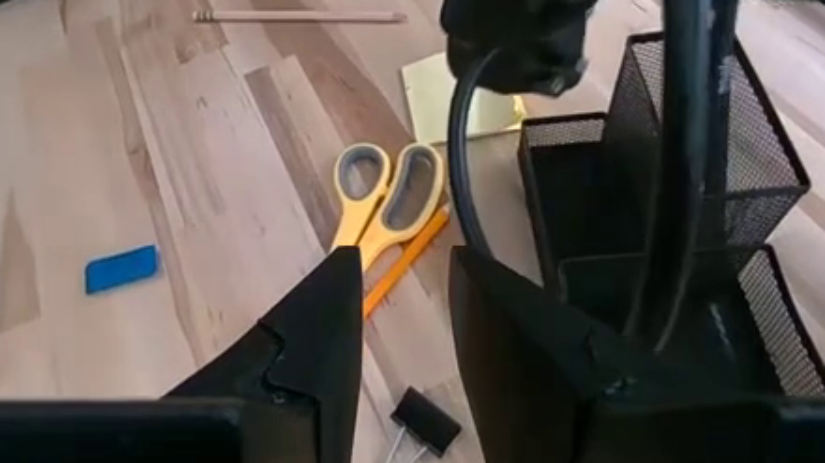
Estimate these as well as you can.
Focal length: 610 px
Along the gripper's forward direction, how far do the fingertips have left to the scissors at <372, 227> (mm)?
242 millimetres
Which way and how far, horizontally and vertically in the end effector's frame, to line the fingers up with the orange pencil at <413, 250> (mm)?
23 millimetres right, 123 millimetres down
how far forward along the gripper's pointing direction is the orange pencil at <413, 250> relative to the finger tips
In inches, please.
9.1 inches
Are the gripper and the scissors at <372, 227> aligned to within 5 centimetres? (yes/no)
no
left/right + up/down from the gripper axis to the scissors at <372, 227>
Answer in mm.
1 millimetre left, 113 millimetres down
